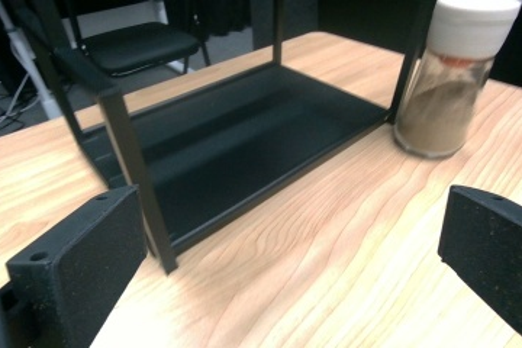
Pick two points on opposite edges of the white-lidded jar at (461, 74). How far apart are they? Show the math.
True size ~ 4.3 cm
Edge pixels: (423, 59), (483, 84)
Size in the image = sqrt((483 - 423)**2 + (84 - 59)**2) = 65 px
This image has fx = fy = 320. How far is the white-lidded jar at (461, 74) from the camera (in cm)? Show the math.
Depth = focal length * true size / size in the image = 320 * 4.3 / 65 = 21.2 cm
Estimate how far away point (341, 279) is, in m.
0.168
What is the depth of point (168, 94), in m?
0.386
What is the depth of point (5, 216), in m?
0.218
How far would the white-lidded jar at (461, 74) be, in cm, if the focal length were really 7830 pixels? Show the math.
Depth = focal length * true size / size in the image = 7830 * 4.3 / 65 = 518.0 cm
